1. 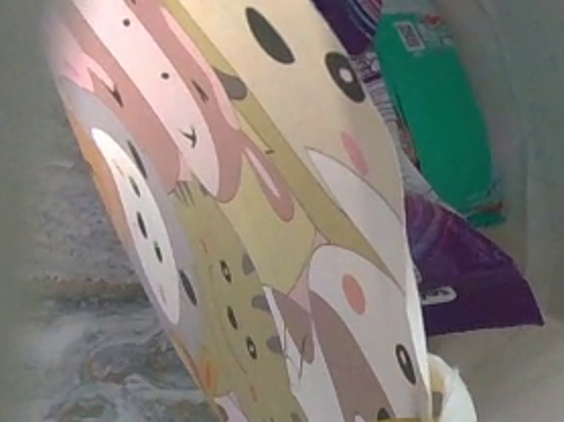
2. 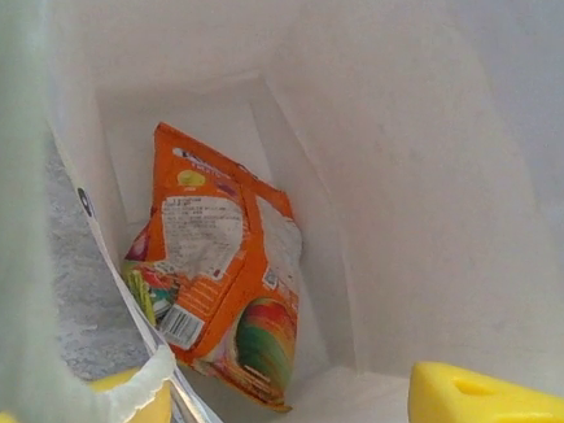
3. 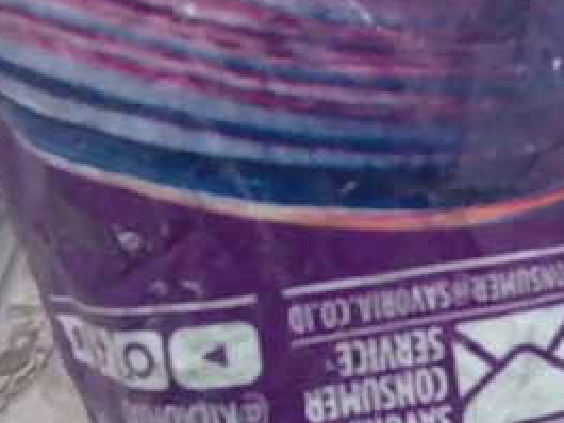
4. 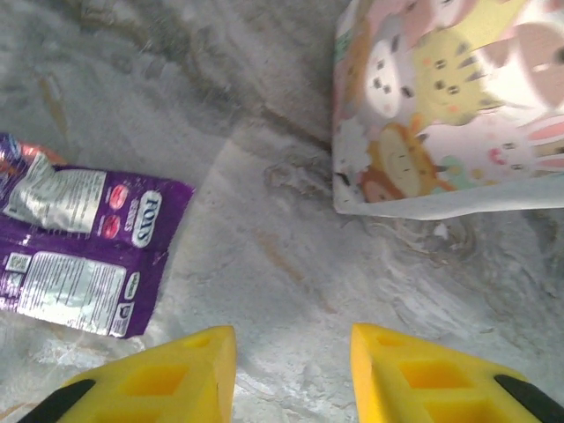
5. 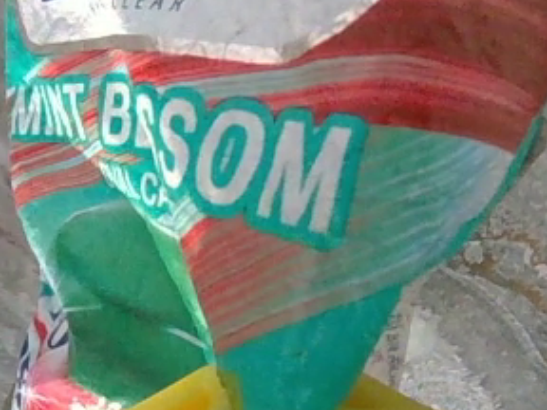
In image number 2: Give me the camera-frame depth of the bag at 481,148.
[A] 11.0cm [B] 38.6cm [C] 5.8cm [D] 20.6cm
D
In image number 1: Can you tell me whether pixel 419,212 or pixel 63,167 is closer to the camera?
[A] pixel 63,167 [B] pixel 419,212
B
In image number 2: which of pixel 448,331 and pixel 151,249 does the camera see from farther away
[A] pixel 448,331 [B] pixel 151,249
B
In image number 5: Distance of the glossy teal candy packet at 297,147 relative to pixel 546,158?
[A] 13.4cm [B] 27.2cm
A
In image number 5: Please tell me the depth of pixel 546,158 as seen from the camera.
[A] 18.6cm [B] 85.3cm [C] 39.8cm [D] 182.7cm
A
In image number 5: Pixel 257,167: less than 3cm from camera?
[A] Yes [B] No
B
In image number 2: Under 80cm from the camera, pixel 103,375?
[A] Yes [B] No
A
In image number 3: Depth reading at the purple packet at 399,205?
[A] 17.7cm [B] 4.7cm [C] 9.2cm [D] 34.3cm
B
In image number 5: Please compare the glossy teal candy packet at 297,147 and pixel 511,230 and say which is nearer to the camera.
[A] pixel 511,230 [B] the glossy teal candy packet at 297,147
B
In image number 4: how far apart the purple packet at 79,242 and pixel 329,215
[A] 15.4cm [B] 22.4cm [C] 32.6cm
B
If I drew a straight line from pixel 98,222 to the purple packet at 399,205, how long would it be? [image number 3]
1.7cm
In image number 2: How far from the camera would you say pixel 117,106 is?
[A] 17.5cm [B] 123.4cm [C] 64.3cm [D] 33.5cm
D
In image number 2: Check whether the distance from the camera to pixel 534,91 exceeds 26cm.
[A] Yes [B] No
B
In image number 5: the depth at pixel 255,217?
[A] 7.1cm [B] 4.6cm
A
